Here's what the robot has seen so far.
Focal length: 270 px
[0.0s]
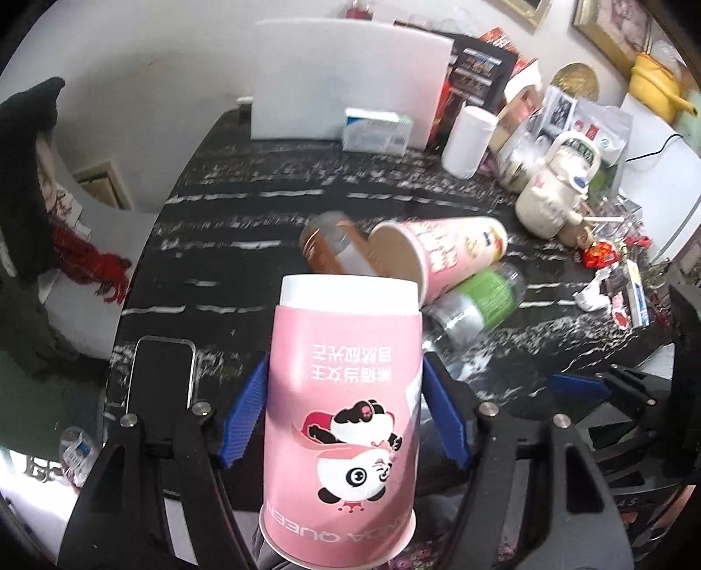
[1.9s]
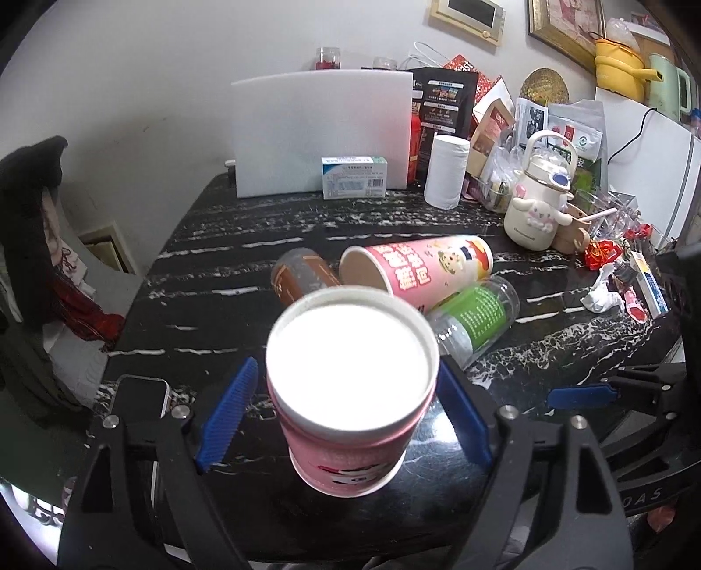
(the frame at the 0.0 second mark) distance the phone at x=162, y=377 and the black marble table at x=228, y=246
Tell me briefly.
It's about 17.0 cm.

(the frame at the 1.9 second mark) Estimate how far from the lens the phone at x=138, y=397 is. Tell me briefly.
Depth: 18.1 cm.

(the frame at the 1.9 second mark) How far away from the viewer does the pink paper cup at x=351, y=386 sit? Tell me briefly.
It's about 7.9 cm away.

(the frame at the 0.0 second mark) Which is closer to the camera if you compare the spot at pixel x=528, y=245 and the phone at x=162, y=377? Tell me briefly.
The phone at x=162, y=377, by the look of it.

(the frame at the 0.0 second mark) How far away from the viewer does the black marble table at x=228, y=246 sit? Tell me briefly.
Estimated at 30.0 cm.

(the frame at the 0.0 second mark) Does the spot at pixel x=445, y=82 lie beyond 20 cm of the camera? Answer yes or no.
yes

